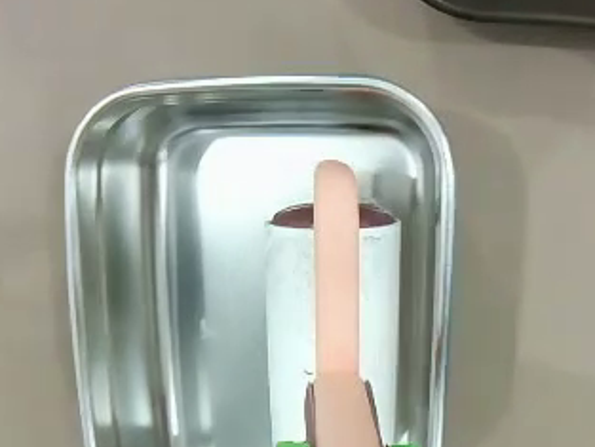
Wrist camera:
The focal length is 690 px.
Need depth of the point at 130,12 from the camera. That's 0.278 m.
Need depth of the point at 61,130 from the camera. That's 0.289 m.
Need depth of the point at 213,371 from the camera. That's 0.282 m.
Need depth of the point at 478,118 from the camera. That's 0.249 m.
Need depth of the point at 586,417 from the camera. That's 0.249 m.
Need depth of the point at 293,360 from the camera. That's 0.200 m.
